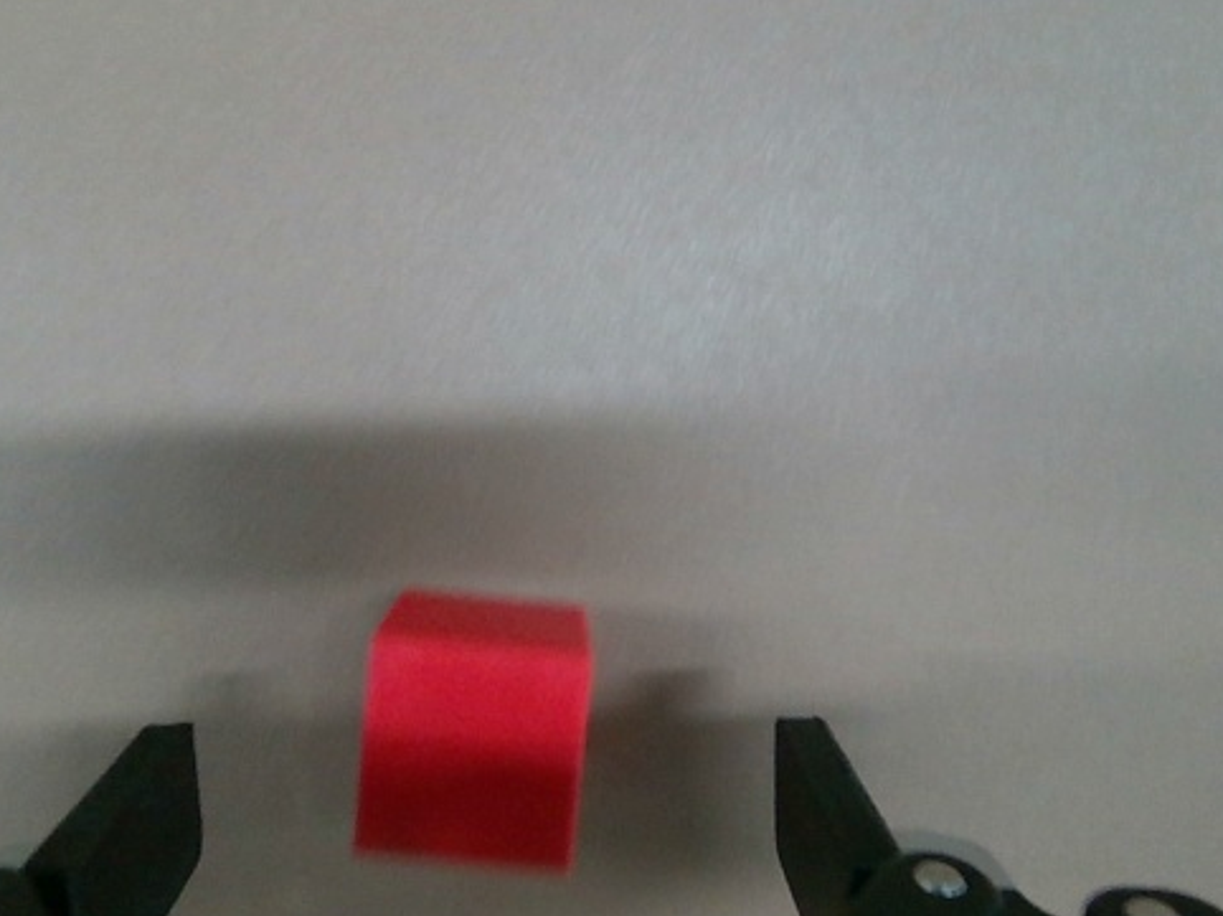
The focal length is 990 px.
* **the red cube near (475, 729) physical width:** 1.4 inches
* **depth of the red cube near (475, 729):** 6.0 inches
